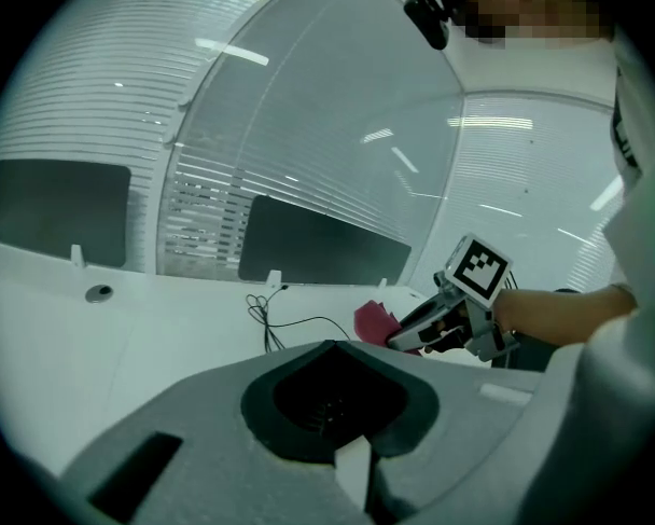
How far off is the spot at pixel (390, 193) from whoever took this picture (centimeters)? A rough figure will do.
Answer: 65 cm
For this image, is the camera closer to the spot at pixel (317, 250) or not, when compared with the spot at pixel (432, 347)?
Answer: no
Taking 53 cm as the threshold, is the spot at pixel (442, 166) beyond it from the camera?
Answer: yes
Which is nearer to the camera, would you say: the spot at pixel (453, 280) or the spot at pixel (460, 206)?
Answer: the spot at pixel (453, 280)
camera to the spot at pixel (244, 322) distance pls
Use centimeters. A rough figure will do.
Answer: 31 cm
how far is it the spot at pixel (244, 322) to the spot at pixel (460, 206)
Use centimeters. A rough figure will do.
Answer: 120 cm
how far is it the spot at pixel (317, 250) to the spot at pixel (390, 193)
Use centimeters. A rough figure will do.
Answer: 43 cm
